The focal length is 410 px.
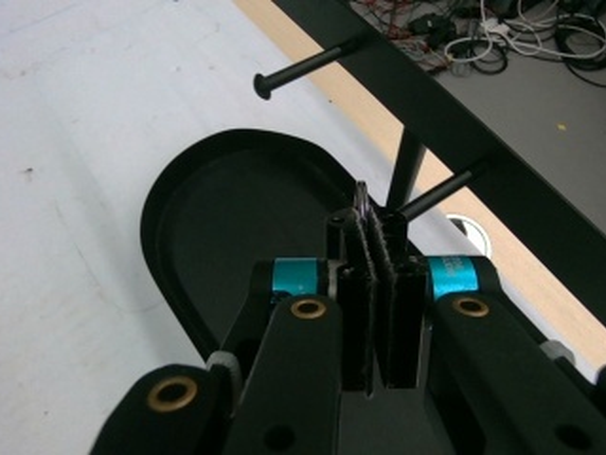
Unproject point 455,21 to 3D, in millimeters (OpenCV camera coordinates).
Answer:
(519, -700, 1371)

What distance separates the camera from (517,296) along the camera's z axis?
302mm

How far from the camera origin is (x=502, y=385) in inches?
2.07

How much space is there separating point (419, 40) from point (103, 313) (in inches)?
52.98

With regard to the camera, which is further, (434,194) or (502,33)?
(502,33)

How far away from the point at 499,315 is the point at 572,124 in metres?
1.458

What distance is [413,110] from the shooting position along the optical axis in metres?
0.143

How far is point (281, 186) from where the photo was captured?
1.101ft

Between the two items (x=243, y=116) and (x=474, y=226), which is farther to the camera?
(x=243, y=116)

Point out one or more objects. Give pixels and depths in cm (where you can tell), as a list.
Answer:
- black rack [466,131]: 12.7 cm
- small thin ring [360,201]

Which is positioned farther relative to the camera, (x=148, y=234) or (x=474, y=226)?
(x=474, y=226)

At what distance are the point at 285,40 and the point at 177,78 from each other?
0.373 ft

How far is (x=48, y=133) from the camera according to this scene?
36.7 cm

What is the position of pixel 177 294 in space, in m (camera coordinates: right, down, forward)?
(-0.089, 0.047, 0.294)

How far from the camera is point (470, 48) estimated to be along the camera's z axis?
133.1 centimetres

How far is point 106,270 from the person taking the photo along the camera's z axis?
310mm

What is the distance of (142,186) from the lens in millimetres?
340
